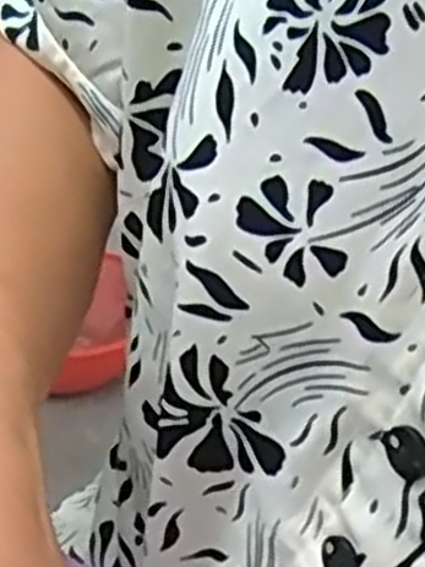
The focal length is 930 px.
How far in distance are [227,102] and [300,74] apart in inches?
0.91

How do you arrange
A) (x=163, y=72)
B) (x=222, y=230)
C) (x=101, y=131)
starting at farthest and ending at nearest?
(x=101, y=131), (x=163, y=72), (x=222, y=230)

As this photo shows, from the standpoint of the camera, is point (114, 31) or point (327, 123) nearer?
point (327, 123)

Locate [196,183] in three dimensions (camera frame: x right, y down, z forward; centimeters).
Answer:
(-0.4, -2.7, 24.6)

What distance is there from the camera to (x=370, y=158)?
216 mm

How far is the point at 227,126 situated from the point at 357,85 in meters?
0.037

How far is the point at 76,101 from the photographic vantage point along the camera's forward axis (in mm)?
331

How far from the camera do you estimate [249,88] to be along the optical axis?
0.231m

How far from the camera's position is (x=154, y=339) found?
11.68 inches

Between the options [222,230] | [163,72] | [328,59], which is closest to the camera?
[328,59]

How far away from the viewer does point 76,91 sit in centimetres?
32.1

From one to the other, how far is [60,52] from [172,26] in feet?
0.178

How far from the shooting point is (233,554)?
285mm

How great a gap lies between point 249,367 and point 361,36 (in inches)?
3.63

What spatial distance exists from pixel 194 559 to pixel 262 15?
16.9 centimetres

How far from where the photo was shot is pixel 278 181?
231 mm

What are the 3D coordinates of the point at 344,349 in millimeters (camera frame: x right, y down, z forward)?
(31, 16, 230)

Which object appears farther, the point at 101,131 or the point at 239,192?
the point at 101,131

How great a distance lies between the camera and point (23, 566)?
201 mm

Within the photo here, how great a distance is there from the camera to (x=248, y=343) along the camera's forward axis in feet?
0.821

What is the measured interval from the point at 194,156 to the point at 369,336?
0.215 ft

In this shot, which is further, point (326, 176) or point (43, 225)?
point (43, 225)

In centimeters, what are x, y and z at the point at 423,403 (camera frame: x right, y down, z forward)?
(4.6, 2.6, 21.3)
